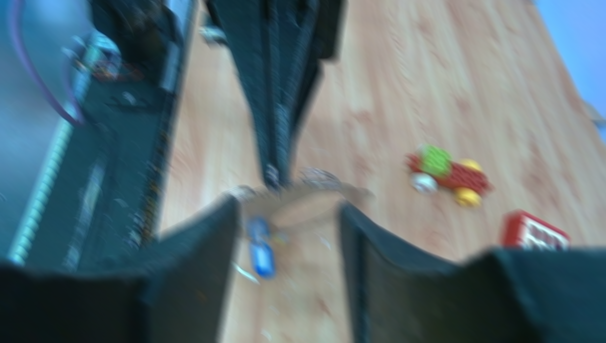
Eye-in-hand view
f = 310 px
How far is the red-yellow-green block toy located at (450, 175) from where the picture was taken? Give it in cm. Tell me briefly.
41.8 cm.
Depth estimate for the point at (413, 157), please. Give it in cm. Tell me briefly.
Close to 43.5 cm.
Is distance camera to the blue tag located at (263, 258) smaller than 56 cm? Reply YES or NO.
YES
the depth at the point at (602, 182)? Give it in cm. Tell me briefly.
48.3 cm.
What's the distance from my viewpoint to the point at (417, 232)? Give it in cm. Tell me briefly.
Maybe 41.2 cm.
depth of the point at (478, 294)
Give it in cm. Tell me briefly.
3.3 cm from the camera.
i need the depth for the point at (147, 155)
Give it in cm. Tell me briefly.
Approximately 41.2 cm.
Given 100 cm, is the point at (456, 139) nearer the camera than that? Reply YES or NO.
YES
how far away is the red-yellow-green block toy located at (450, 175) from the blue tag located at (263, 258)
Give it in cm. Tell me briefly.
Close to 27.4 cm.
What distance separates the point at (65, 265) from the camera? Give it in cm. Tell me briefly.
Looks like 34.2 cm.
